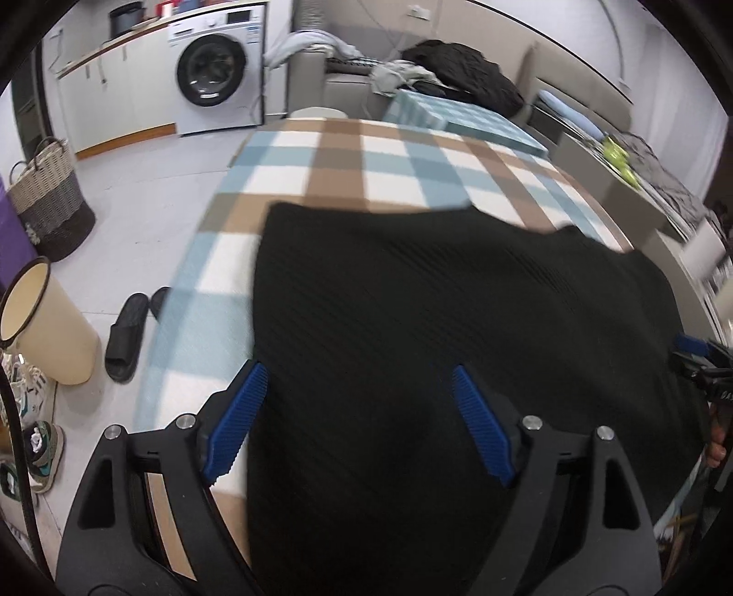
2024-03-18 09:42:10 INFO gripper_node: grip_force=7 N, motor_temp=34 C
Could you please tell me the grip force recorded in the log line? It is 7 N.
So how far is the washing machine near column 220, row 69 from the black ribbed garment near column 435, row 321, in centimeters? Approximately 214.7 centimeters.
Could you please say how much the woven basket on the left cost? I'm afraid the photo can't show what the basket cost.
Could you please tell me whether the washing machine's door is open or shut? The washing machine's door is shut.
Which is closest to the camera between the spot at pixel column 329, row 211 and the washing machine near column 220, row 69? The spot at pixel column 329, row 211 is closer to the camera.
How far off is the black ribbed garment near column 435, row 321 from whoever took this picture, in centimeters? 19.2 centimeters, roughly.
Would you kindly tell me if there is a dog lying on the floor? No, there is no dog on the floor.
